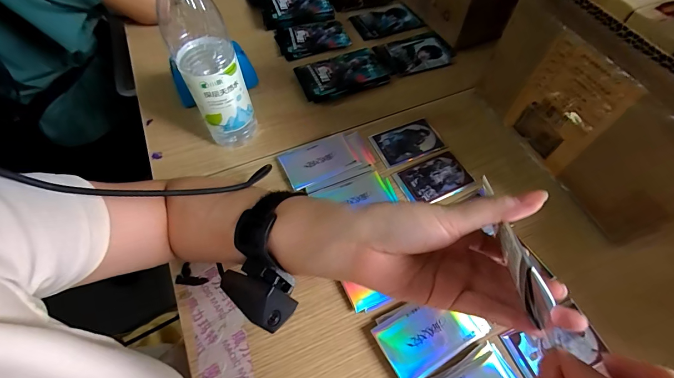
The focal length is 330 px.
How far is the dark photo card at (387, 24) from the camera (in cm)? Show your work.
Edge pixels: (349, 17), (424, 25)
Real size ≈ 14.0 cm
Apparent size = √((424 − 349)² + (25 − 17)²) = 75 px
Depth = focal length × real size ÷ apparent size = 330 × 14.0 ÷ 75 = 61.6 cm
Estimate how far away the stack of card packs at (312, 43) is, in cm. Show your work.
Edge pixels: (278, 48), (346, 33)
Real size ≈ 12.0 cm
Apparent size = √((346 − 278)² + (48 − 33)²) = 70 px
Depth = focal length × real size ÷ apparent size = 330 × 12.0 ÷ 70 = 56.6 cm
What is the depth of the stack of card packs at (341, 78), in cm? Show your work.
Edge pixels: (301, 87), (383, 64)
Real size ≈ 13.5 cm
Apparent size = √((383 − 301)² + (87 − 64)²) = 85 px
Depth = focal length × real size ÷ apparent size = 330 × 13.5 ÷ 85 = 52.4 cm
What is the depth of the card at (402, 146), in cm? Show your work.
Edge pixels: (377, 153), (436, 133)
Real size ≈ 8.7 cm
Apparent size = √((436 − 377)² + (153 − 133)²) = 62 px
Depth = focal length × real size ÷ apparent size = 330 × 8.7 ÷ 62 = 46.3 cm
